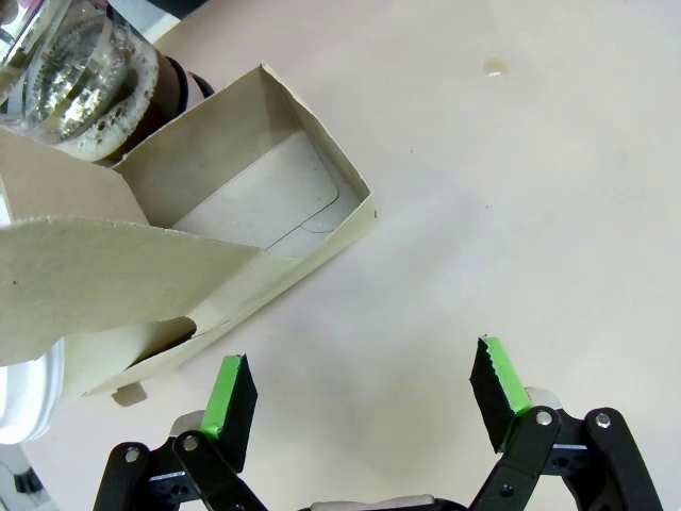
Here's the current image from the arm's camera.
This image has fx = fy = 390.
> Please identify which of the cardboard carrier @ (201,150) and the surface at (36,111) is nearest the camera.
surface at (36,111)
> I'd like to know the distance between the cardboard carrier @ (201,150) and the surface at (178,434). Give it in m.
0.159
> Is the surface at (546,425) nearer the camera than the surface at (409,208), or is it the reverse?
surface at (546,425)
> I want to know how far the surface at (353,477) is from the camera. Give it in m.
0.234
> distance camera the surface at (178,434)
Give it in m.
0.093
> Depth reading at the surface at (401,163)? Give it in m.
0.241
